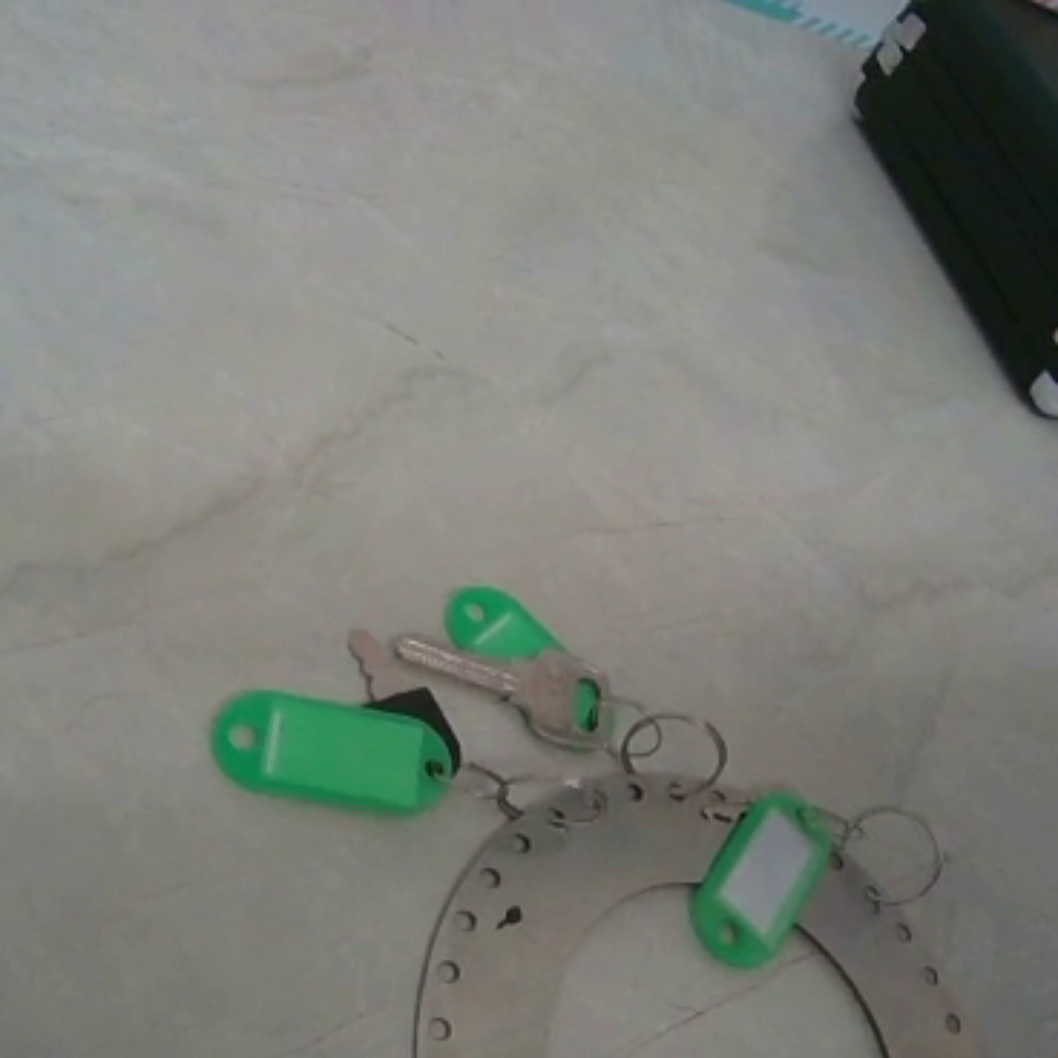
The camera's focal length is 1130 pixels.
Q1. which direction does the green-tagged key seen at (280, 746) have to move sideways to be centered in the pic?
A1. Right

Q2. I need to know whether the green-tagged key is narrow enough for fingers that open to 9.3 mm. Is it?
A2. No

